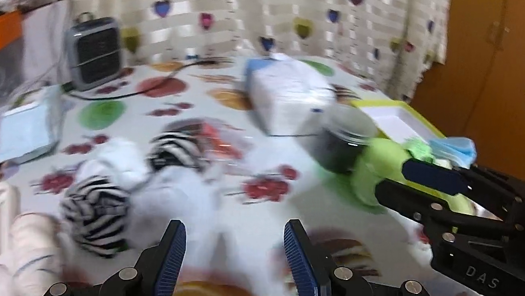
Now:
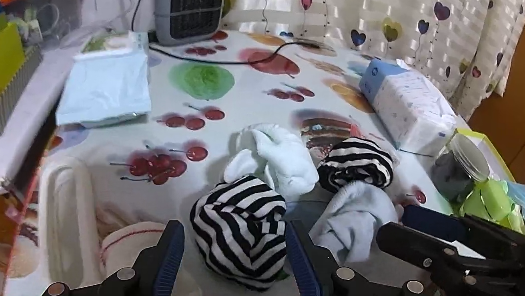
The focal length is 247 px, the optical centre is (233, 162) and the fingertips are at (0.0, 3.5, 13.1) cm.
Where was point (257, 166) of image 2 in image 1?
[101, 169]
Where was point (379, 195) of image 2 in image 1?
[186, 173]
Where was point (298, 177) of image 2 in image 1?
[129, 171]
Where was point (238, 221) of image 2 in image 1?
[82, 205]
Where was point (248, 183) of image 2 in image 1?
[90, 180]
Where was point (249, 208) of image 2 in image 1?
[87, 195]
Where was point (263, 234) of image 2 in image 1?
[102, 215]
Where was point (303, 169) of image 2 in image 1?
[133, 165]
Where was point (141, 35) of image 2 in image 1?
[52, 88]
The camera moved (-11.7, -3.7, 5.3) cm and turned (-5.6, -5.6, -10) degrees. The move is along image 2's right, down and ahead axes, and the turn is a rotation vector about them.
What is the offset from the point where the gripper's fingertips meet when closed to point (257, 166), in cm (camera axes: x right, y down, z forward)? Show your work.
Match in image 1: (101, 169)
Lens distortion: too large to triangulate
Estimated depth ≈ 16.6 cm
Right of the camera = (x - centre x) × depth / focal length = (257 - 233) × 16.6 / 247 = 1.6 cm
Down from the camera = (y - centre y) × depth / focal length = (166 - 162) × 16.6 / 247 = 0.3 cm
From the fingertips = (right, down, depth) - fingertips = (1.6, 0.3, 16.6) - (0.0, 3.5, 13.1) = (1.6, -3.2, 3.5) cm
Between the fingers? no
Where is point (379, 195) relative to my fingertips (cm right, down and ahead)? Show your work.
Match in image 1: (186, 173)
Lens distortion: too large to triangulate
Estimated depth ≈ 14.3 cm
Right of the camera ≈ 9.7 cm
Down from the camera ≈ 2.2 cm
From the fingertips = (right, down, depth) - fingertips = (9.7, 2.2, 14.3) - (0.0, 3.5, 13.1) = (9.7, -1.3, 1.2) cm
Between the fingers? no
